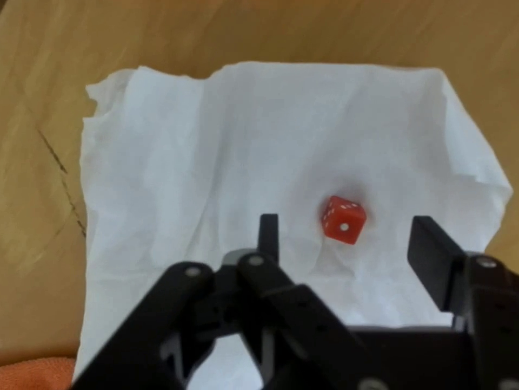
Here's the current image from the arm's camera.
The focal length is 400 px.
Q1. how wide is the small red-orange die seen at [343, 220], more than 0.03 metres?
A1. No

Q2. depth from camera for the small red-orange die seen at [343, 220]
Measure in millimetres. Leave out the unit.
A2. 175

